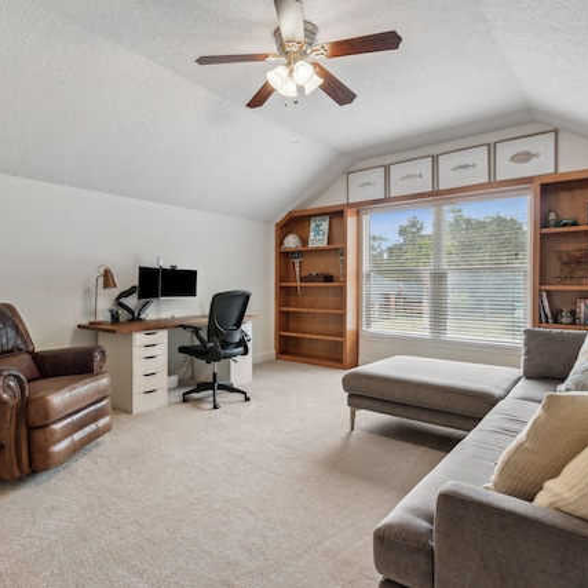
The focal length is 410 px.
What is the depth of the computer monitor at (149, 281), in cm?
405.5
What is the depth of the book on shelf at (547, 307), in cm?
383.0
